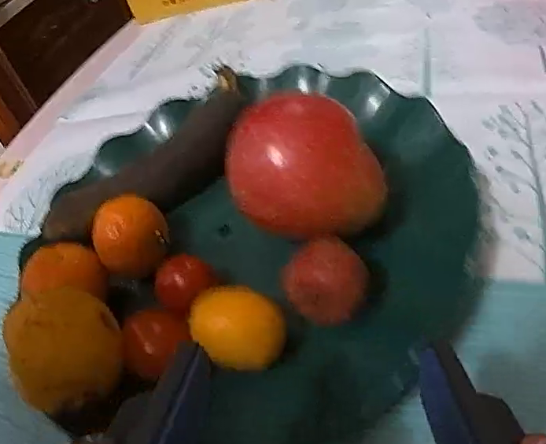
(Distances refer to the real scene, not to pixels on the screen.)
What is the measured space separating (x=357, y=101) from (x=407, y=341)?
5.99 inches

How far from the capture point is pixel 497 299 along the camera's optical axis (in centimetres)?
17.8

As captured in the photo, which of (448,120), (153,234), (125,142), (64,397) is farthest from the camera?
(125,142)

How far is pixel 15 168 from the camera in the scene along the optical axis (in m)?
0.39

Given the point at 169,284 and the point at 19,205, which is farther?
the point at 19,205

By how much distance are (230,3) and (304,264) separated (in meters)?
0.41

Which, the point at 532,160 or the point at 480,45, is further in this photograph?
the point at 480,45

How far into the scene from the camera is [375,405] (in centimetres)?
14.3

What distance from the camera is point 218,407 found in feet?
0.57

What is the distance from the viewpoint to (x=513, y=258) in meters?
0.19

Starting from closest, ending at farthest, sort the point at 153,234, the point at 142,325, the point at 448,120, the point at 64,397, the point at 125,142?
the point at 64,397, the point at 142,325, the point at 153,234, the point at 448,120, the point at 125,142

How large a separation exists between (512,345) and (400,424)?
0.05 meters

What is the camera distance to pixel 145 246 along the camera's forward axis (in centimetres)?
21.7

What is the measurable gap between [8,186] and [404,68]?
1.101ft

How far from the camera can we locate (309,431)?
144 millimetres

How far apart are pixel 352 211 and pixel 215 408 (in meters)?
0.09

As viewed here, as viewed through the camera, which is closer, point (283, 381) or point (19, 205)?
point (283, 381)

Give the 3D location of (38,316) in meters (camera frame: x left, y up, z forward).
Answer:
(0.088, -0.034, 0.162)

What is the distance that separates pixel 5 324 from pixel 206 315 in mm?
82

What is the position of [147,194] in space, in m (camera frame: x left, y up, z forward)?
(0.068, 0.015, 0.253)

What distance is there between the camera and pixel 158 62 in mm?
439

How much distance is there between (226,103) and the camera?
27.6 cm

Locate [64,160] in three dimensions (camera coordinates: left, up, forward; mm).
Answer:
(171, 50, 366)
